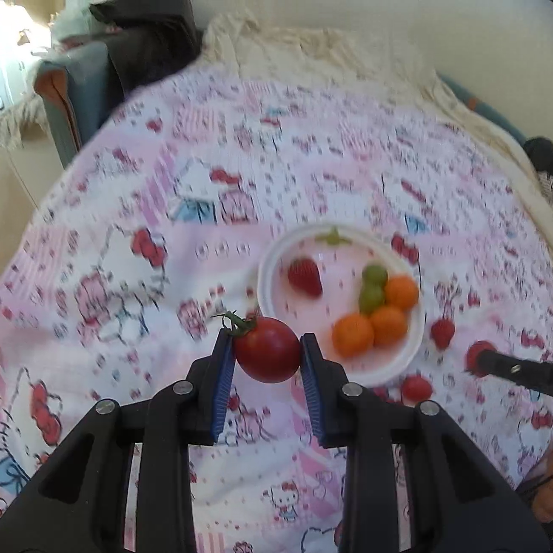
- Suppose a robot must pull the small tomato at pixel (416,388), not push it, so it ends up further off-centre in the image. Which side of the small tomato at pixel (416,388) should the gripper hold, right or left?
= right
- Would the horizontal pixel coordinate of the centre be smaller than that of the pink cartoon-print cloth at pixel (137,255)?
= no
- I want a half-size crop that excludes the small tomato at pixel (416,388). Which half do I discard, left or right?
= right
